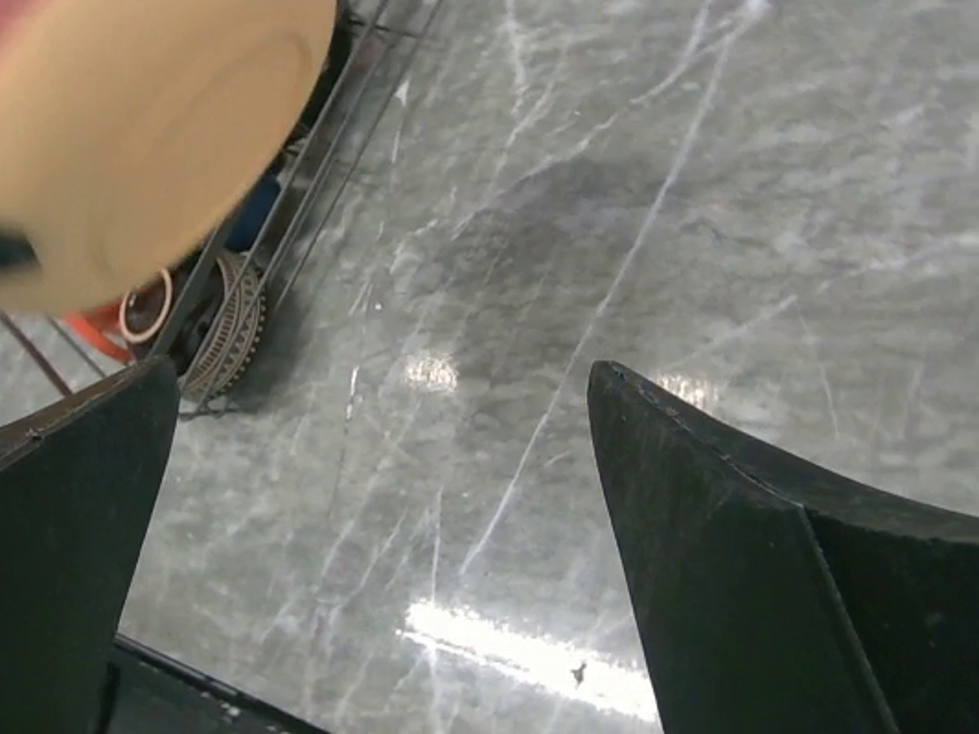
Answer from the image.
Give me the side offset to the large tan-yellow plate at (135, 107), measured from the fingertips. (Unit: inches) 3 inches to the left
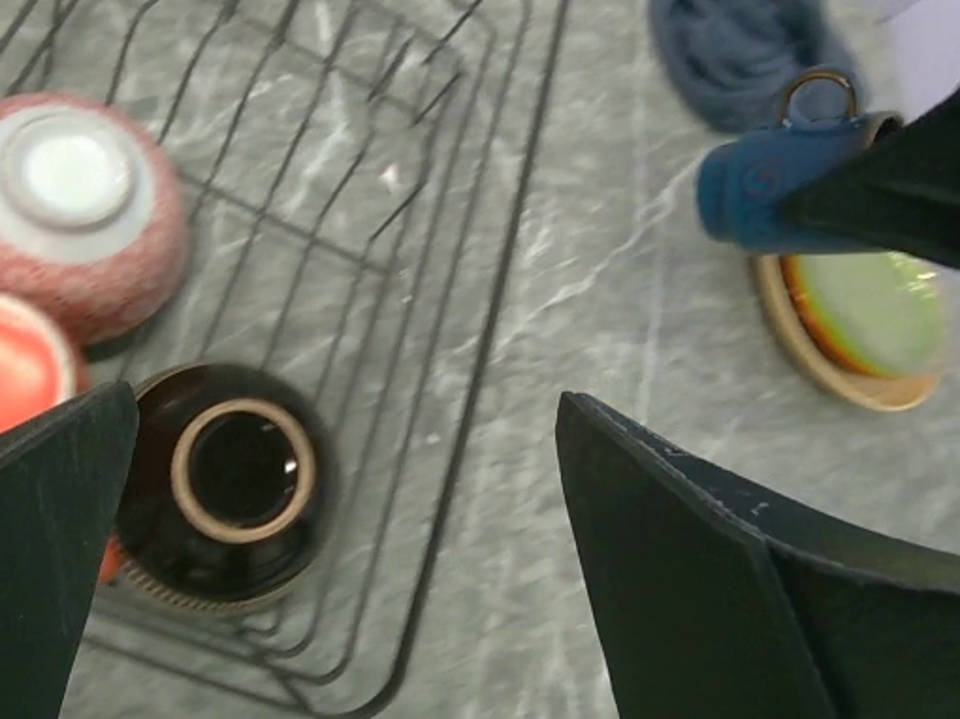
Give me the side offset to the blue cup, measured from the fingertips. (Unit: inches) 7 inches to the right
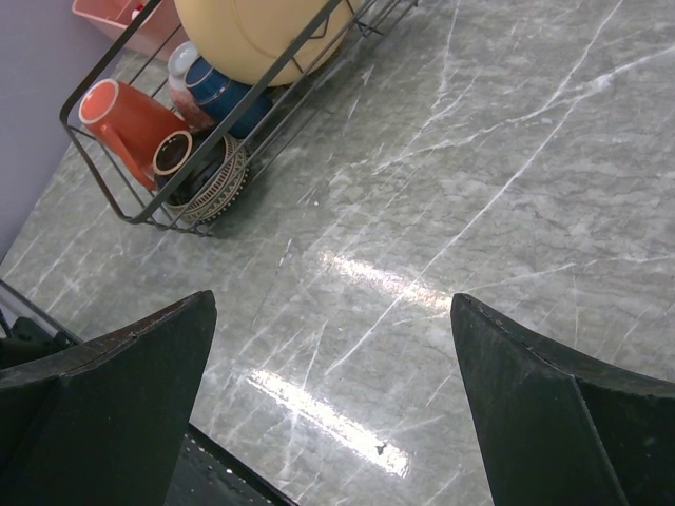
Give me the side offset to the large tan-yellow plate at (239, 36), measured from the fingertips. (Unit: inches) 4 inches to the left
